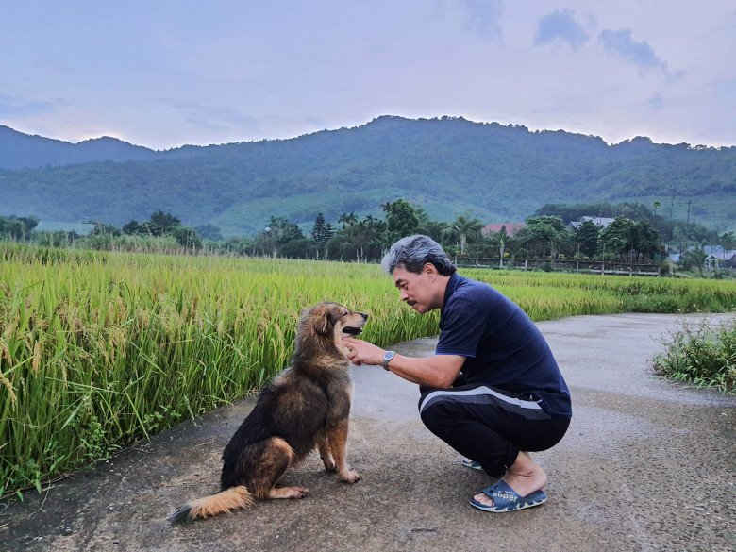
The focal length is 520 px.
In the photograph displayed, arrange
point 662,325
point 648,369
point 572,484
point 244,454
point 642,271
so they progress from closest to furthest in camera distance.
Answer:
point 244,454, point 572,484, point 648,369, point 662,325, point 642,271

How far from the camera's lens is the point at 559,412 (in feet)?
8.62

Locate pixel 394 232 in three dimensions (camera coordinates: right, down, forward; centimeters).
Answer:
(269, -434, 5222)

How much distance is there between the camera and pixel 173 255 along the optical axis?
9672mm

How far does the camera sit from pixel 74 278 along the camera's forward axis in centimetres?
475

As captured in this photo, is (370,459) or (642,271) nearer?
(370,459)

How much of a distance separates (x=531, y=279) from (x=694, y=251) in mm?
61524

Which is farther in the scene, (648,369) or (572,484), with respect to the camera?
(648,369)

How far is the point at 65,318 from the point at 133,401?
70cm

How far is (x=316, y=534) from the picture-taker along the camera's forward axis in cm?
238

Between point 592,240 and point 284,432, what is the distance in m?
62.9

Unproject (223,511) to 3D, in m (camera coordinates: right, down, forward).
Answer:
(-0.70, 1.13, 2.51)

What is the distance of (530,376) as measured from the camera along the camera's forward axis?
266 centimetres

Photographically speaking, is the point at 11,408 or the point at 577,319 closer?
the point at 11,408

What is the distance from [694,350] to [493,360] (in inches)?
182

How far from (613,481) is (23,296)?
12.5ft

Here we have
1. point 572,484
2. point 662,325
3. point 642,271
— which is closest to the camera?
point 572,484

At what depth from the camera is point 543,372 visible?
268 cm

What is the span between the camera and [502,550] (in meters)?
2.27

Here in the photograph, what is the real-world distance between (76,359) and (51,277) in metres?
1.51

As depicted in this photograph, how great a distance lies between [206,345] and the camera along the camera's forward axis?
165 inches

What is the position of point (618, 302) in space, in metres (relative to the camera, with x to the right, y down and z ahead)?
(8.39, 0.88, 17.50)

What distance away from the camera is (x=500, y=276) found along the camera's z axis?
23734mm
